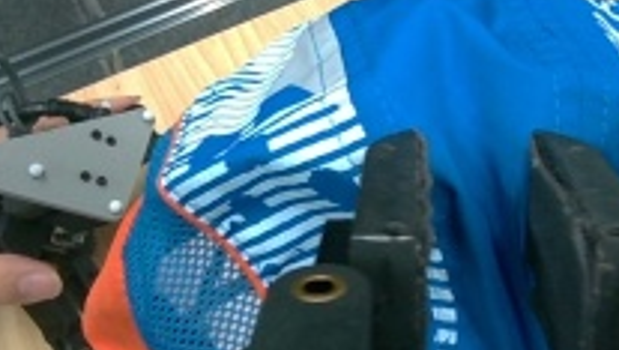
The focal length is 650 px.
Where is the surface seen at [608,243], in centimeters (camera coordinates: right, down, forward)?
(3.3, 0.8, 6.7)

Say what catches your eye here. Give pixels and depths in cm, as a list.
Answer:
- blue cloth (491, 67): 12.3 cm

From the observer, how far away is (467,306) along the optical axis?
117 mm

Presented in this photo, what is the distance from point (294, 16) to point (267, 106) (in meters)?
0.383

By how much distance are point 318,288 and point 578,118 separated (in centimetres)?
7.1

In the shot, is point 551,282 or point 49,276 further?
point 49,276

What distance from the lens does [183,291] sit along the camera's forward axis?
148 millimetres

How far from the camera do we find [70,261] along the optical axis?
0.350 meters

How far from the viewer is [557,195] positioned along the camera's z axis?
81mm

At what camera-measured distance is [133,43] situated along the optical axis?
1357 mm

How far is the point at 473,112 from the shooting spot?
122 millimetres

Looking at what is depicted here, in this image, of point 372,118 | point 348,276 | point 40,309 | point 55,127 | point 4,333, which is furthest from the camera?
point 4,333

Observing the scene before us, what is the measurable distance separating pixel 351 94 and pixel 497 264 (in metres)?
0.044

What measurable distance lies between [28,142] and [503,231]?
239 millimetres

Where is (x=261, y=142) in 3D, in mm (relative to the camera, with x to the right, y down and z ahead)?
(-9, -7, 131)

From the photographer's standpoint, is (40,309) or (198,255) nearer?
(198,255)

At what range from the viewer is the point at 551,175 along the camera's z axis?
0.085m

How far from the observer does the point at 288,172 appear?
12.6 centimetres
